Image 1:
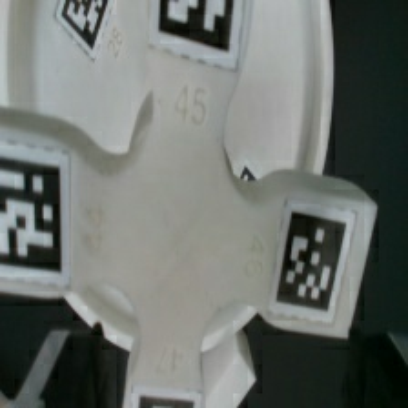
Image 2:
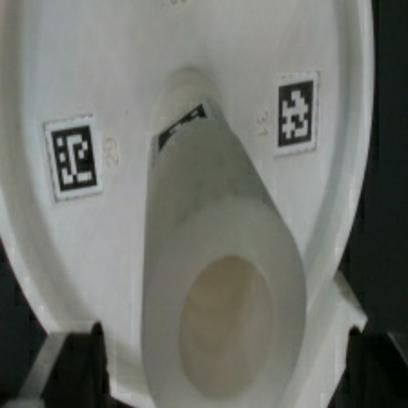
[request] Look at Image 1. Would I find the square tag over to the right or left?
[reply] right
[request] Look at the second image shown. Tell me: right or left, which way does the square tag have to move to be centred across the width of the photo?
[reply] right
